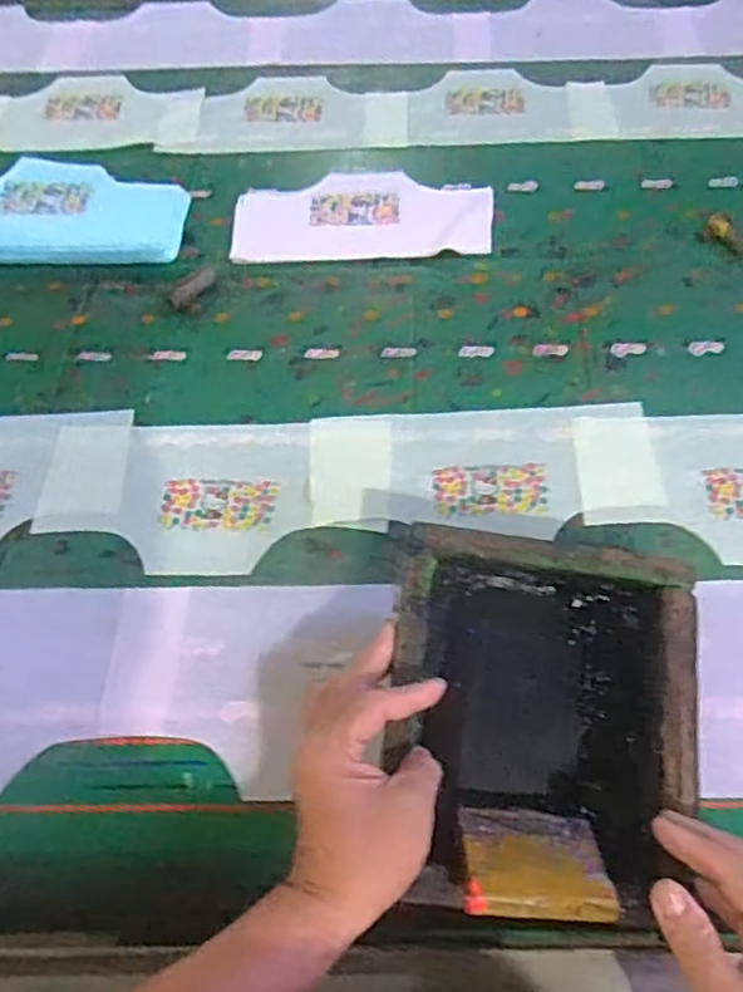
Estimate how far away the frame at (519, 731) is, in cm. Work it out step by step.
Opposite edges: (538, 539), (538, 934)
True size ≈ 27.5 cm
Size in the image = 934 − 539 = 395 px
Focal length ≈ 770 px
Depth = focal length × true size / size in the image = 770 × 27.5 / 395 = 53.6 cm
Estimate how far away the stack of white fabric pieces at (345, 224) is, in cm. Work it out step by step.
Opposite edges: (233, 221), (494, 212)
True size ≈ 29.9 cm
Size in the image = √((494 − 233)² + (221 − 212)²) = 261 px
Depth = focal length × true size / size in the image = 770 × 29.9 / 261 = 88.2 cm
